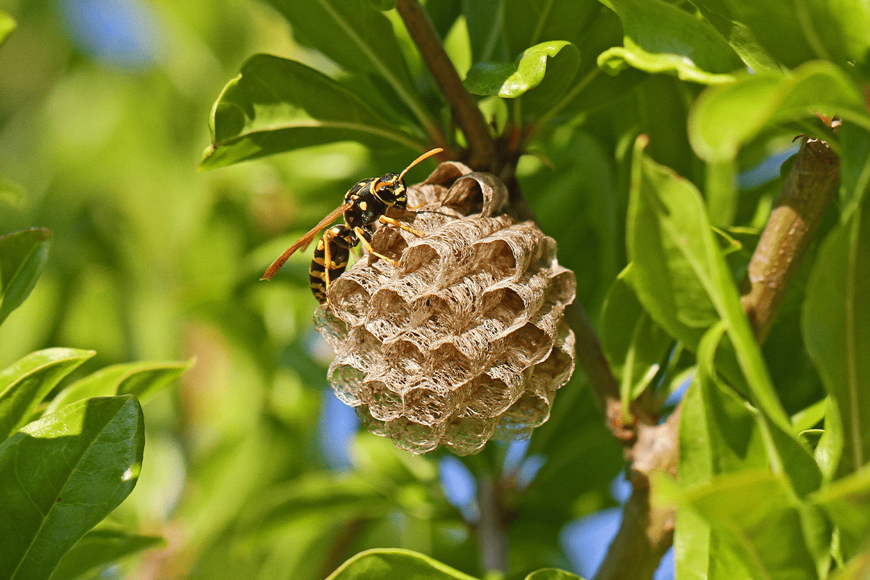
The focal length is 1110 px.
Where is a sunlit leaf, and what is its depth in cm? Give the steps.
Location: (689, 272)
Opposite edges: (634, 152), (783, 428)
Apparent size = √((783 − 634)² + (428 − 152)²) = 314 px
Actual size ≈ 2.5 cm
Depth = focal length × actual size ÷ apparent size = 1110 × 2.5 ÷ 314 = 8.8 cm
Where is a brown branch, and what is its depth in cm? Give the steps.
Location: (789, 231)
Opposite edges: (756, 337), (823, 143)
Apparent size = √((823 − 756)² + (337 − 143)²) = 205 px
Actual size ≈ 1.9 cm
Depth = focal length × actual size ÷ apparent size = 1110 × 1.9 ÷ 205 = 10.3 cm
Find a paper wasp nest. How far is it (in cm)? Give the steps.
Location: (453, 322)
Opposite edges: (417, 452), (492, 178)
Apparent size = √((492 − 417)² + (452 − 178)²) = 284 px
Actual size ≈ 2.8 cm
Depth = focal length × actual size ÷ apparent size = 1110 × 2.8 ÷ 284 = 10.9 cm
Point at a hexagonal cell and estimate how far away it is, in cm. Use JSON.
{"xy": [430, 402], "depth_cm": 10.8}
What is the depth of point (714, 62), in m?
0.094
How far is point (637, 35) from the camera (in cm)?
9.4
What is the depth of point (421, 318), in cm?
10.8
